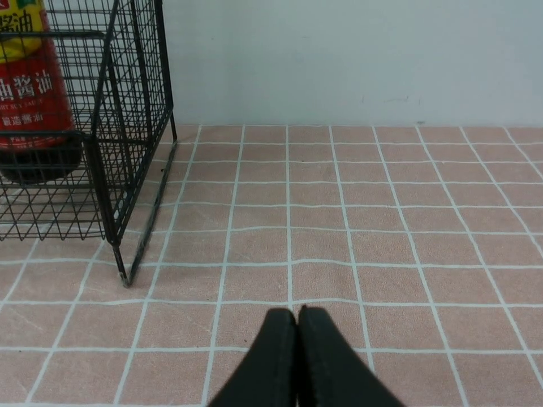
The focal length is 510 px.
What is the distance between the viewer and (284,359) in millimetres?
89

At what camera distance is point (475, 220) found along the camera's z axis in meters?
0.443

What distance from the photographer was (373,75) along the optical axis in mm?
564

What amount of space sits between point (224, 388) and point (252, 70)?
514mm

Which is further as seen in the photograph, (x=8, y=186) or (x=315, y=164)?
(x=315, y=164)

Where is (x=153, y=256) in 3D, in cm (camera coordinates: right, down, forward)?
(-9.5, 4.3, 41.4)

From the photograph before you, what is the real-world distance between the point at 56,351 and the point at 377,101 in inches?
16.38

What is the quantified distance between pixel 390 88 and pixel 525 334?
0.321 meters

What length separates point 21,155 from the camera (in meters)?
0.394

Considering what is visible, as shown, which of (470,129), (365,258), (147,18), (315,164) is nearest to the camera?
(365,258)

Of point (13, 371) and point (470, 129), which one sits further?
point (470, 129)

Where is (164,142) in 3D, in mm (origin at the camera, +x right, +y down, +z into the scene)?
(-117, -68, 569)

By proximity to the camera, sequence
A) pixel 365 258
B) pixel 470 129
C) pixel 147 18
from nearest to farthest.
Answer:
pixel 365 258 → pixel 147 18 → pixel 470 129

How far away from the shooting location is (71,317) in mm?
360

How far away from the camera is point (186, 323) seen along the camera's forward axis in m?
0.352

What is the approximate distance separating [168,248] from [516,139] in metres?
0.398

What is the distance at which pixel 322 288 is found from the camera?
0.376 metres

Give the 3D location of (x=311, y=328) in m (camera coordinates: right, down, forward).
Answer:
(0.008, 0.025, 0.101)

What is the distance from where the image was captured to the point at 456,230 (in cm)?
43.1

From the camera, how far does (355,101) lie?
0.583m

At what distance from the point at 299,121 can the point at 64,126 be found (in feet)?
0.910

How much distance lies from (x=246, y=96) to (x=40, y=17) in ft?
0.848

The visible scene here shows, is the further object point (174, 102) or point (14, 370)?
point (174, 102)
